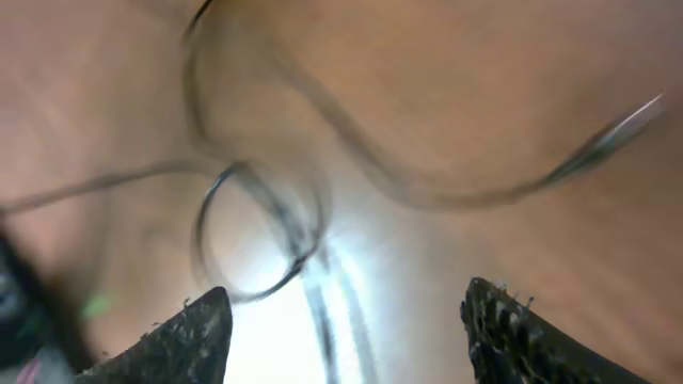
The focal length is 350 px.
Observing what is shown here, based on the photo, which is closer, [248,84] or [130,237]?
[248,84]

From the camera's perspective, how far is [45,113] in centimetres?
45.2

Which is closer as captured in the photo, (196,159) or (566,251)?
(566,251)

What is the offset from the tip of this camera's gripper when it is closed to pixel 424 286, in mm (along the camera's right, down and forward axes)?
(70, 43, 186)

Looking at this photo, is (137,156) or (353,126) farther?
(137,156)

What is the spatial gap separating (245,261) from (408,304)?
0.159 meters

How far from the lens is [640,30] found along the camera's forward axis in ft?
0.785

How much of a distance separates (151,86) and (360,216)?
285 millimetres

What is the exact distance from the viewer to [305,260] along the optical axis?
317 millimetres

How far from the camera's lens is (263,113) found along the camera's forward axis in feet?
1.112

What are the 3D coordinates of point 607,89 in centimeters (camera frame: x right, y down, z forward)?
(19.2, -7.2, 24.4)

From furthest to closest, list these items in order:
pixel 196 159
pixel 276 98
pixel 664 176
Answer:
1. pixel 196 159
2. pixel 276 98
3. pixel 664 176

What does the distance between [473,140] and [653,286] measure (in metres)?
0.154

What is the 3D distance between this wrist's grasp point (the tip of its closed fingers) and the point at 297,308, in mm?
239

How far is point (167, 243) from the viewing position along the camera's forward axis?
0.373 metres

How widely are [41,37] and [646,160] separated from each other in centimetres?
67.7

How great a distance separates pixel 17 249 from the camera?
0.454 meters

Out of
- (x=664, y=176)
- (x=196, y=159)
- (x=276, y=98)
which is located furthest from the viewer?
(x=196, y=159)

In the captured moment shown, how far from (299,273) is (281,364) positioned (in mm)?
87

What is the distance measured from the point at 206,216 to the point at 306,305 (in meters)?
0.139

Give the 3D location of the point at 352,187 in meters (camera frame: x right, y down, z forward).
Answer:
(0.013, -0.003, 0.305)

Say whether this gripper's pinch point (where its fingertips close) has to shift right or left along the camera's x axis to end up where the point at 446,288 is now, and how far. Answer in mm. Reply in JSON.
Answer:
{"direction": "right", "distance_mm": 86}

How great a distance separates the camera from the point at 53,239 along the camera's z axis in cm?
43.7

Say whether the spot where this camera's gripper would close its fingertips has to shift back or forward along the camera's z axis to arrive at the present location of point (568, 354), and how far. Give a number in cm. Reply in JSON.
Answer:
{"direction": "back", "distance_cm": 3.8}

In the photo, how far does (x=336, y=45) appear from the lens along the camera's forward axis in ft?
1.036

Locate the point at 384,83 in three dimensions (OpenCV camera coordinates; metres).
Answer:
(0.040, -0.092, 0.299)

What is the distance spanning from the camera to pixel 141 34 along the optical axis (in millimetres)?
399
